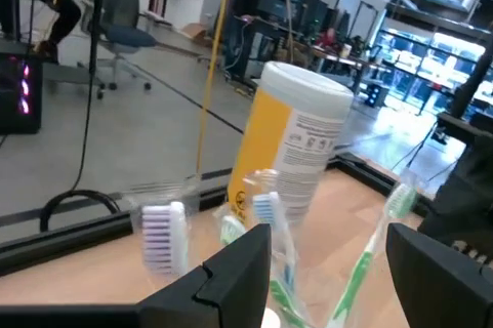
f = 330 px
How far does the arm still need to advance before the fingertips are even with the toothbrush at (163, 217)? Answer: The axial distance from the jaws to the toothbrush at (163, 217) is 0.02 metres.
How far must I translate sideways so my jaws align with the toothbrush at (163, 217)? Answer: I need to move sideways to line up with the toothbrush at (163, 217), and the move is 0.06 metres left.
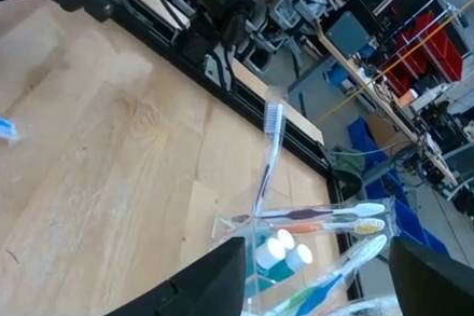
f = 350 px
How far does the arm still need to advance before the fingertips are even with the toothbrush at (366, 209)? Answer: The axial distance from the jaws to the toothbrush at (366, 209) is 0.24 metres.
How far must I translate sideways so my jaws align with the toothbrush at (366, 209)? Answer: I need to move sideways to line up with the toothbrush at (366, 209), and the move is 0.08 metres right.
